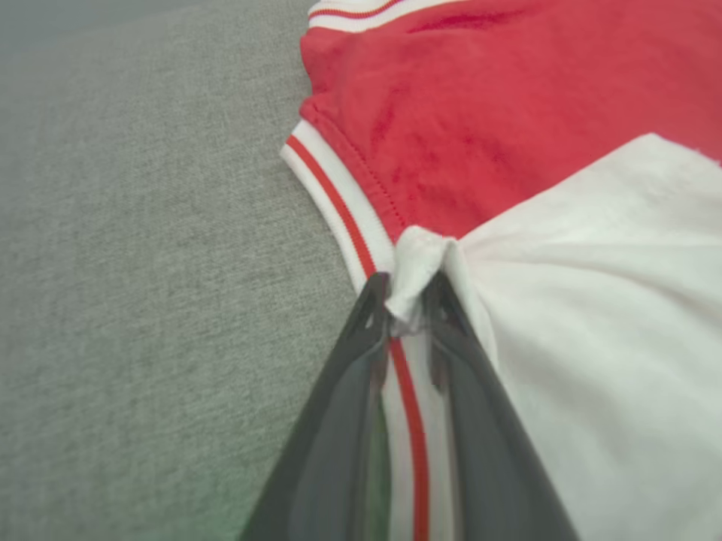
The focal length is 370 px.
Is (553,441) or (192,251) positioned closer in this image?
(553,441)

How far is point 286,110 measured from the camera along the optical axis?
0.440 feet

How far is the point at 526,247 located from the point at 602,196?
3.1cm

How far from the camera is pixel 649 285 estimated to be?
0.091 m

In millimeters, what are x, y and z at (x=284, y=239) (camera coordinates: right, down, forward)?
(-22, -9, 109)

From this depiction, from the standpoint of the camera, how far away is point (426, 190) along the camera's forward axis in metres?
0.111

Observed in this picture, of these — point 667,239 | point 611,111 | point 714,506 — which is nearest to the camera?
point 714,506

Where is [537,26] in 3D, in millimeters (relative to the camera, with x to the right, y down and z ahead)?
(72, -100, 139)

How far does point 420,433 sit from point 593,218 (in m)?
0.077

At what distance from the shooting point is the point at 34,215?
12.4 cm

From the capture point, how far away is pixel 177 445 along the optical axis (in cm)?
8.9

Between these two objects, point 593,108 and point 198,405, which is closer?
point 198,405

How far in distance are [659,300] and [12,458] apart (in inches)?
6.57

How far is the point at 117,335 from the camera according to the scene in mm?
102

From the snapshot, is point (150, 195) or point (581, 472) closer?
point (581, 472)

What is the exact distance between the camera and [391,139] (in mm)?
120

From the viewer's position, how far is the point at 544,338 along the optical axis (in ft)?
0.289

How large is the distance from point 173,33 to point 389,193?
0.138m

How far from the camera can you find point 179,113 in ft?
0.456

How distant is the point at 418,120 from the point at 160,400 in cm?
11.0

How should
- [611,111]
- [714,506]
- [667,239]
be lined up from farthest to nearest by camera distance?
[611,111], [667,239], [714,506]

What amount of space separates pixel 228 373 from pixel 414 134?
9.0cm

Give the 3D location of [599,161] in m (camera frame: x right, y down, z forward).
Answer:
(0.075, -0.035, 0.108)
